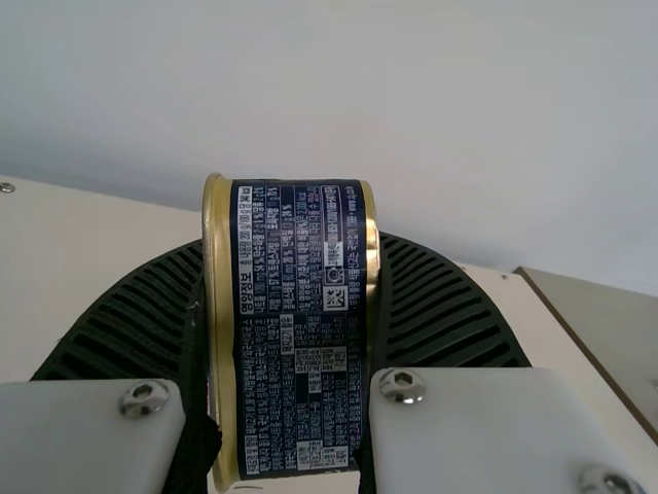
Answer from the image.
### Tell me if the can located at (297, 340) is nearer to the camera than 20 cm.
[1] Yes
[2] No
[1] Yes

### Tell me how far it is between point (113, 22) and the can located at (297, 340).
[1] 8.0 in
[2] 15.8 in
[2] 15.8 in

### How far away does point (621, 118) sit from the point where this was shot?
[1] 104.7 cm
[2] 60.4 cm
[2] 60.4 cm

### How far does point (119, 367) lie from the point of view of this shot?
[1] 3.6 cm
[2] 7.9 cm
[2] 7.9 cm

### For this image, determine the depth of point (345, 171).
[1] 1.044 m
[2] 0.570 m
[2] 0.570 m

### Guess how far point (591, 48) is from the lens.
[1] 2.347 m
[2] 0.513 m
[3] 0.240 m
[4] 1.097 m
[2] 0.513 m

